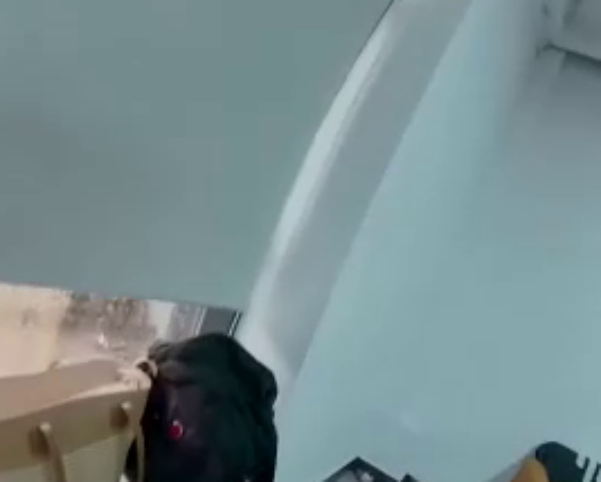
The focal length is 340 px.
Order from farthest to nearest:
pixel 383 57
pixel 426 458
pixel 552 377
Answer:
pixel 426 458 → pixel 552 377 → pixel 383 57

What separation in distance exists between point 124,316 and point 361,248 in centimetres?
72.5

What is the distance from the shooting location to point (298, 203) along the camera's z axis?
3.098ft

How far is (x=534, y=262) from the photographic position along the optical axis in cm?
142.0

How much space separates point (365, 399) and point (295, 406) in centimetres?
61.5

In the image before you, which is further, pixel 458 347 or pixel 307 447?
pixel 458 347

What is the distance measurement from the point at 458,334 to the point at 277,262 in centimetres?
109.8

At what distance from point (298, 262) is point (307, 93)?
0.41 meters

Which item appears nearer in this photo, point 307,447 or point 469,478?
point 307,447

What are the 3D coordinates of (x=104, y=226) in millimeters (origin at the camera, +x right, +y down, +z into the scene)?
(-332, -38, 592)

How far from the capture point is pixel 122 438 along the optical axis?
531 millimetres

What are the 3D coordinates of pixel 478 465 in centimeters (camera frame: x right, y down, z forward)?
(86.8, 111.8, 129.5)

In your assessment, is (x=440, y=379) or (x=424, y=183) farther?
(x=440, y=379)

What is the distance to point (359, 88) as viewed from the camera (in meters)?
0.94

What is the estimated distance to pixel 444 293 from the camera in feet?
5.30

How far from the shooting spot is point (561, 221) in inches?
54.98

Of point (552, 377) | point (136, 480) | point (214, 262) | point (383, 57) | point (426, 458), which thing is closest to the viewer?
point (136, 480)

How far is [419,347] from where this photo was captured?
1609 millimetres

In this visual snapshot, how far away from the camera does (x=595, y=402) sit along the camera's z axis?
3.533 feet

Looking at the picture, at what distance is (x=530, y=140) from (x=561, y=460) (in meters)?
1.67

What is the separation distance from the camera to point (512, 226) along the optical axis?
1.52 meters

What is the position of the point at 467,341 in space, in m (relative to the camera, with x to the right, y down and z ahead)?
(0.818, 0.474, 1.496)

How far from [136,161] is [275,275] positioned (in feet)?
1.48
